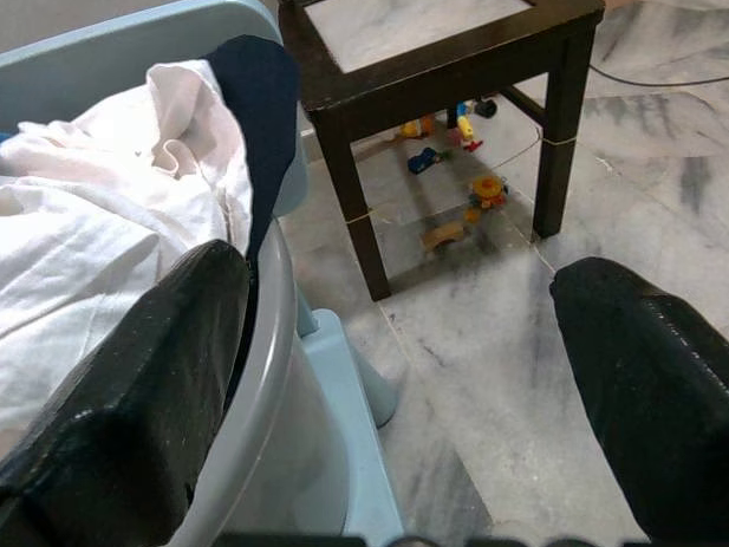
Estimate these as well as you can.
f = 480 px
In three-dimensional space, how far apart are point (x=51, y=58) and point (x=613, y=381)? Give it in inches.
15.4
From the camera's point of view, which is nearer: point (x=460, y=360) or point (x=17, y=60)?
point (x=17, y=60)
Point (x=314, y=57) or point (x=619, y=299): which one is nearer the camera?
point (x=619, y=299)
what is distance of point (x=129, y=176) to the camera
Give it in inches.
8.9
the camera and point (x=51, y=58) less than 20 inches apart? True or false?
true
